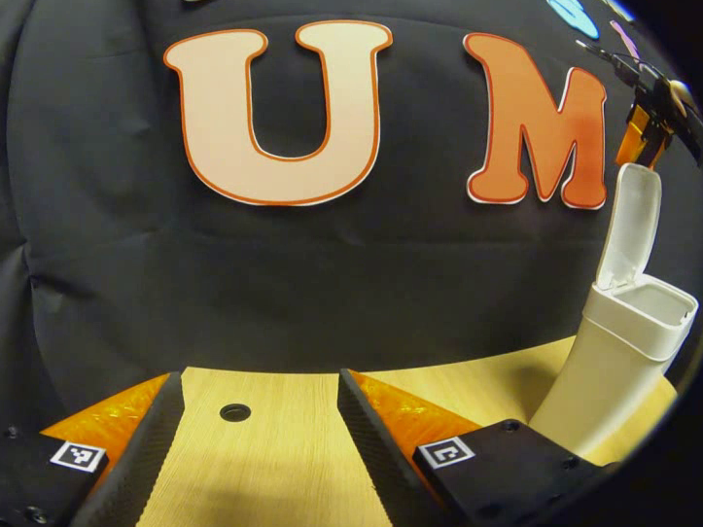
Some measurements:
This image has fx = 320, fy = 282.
In camera coordinates, point <188, 91> has a depth of 13.2 in.
Point <318, 462> appears at a camera distance of 14.3 in.
Point <261, 427> sits 16.7 in from the camera.
The segment joining point <228, 452> and point <459, 268> has a length of 19.1 in.
Comparing point <17, 217> and point <459, 268>, the more distant object is point <459, 268>.
